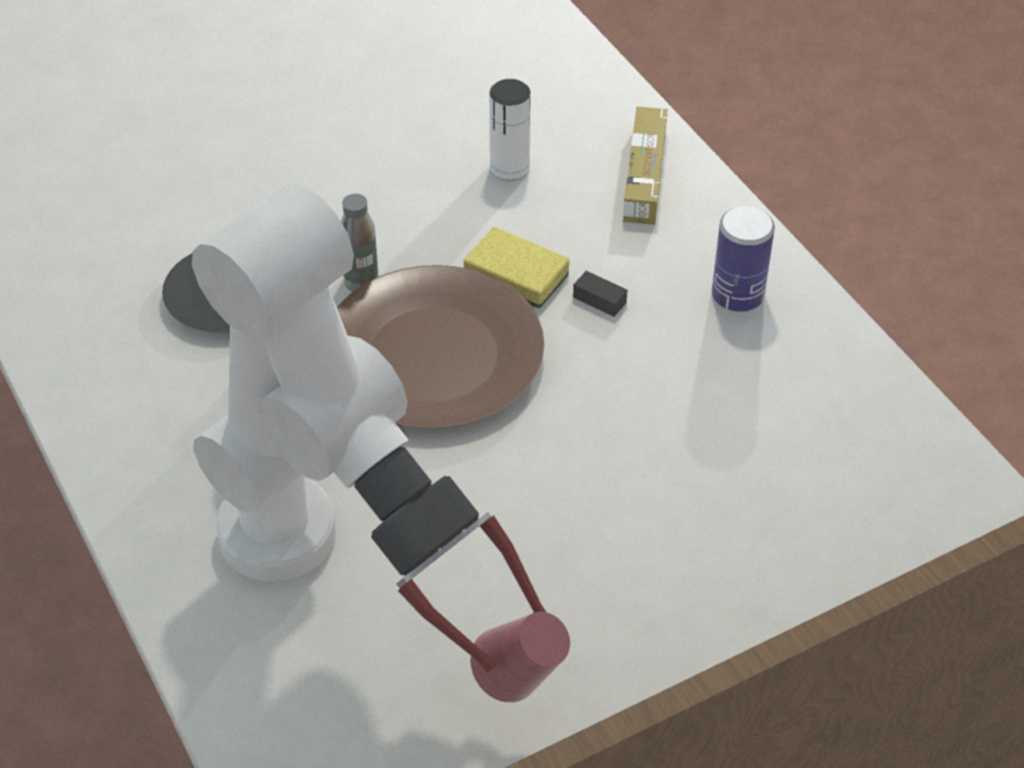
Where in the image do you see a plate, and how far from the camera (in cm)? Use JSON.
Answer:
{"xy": [448, 340], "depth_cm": 217.0}

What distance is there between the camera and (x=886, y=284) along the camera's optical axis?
10.958 feet

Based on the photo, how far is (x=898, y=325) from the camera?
3269mm

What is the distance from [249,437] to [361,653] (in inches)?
10.49

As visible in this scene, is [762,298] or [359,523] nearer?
[359,523]

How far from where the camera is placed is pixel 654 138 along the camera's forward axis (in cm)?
236.5

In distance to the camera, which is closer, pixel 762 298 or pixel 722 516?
pixel 722 516

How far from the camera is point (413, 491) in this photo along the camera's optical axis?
170.0cm

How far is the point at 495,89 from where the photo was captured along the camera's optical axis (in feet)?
7.497

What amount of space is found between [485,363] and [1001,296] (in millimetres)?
1508

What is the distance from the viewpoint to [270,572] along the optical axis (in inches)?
75.56

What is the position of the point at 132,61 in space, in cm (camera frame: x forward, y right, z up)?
(253.7, -53.6, 45.5)

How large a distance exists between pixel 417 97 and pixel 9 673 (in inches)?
43.21

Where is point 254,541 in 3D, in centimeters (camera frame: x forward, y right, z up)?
(192.9, -27.6, -16.9)

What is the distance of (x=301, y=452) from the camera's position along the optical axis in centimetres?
171.3

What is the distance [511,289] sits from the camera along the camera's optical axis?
7.228 feet

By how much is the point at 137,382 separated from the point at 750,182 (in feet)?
5.631

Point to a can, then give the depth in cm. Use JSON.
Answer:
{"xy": [509, 128], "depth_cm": 229.9}

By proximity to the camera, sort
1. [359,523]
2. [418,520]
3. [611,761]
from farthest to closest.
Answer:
1. [359,523]
2. [418,520]
3. [611,761]
